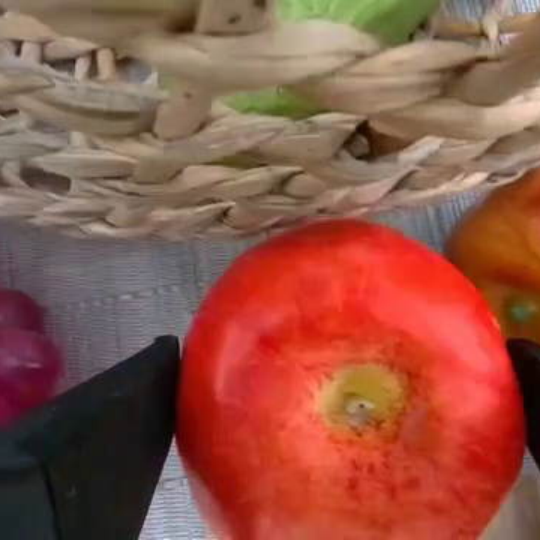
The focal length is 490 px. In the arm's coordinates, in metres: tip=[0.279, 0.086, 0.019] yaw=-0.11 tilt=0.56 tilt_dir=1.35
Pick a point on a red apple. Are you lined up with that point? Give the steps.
Red apple: at (353, 419)
Going straight down, the gripper lands at: (353, 356)
Gap right in the image ≈ -0.004 m
Gap up in the image ≈ -0.011 m
Image right, in the arm's axes = (cos(yaw), sin(yaw)) = (cos(-0.11), sin(-0.11)) = (0.994, -0.110)
Image up, in the arm's axes = (-sin(yaw), cos(yaw)) = (0.110, 0.994)
Move = gap right * image right + gap up * image up = -0.004 * (0.994, -0.110) + (-0.011) * (0.110, 0.994) = (-0.005, -0.010) m
Target = tip + move = (0.279, 0.086) + (-0.005, -0.010) = (0.274, 0.076) m
Distance to move = sqrt((-0.005)^2 + (-0.010)^2) = 0.011 m
Lined up (within 0.02 m)? 0.011 < 0.02, so yes
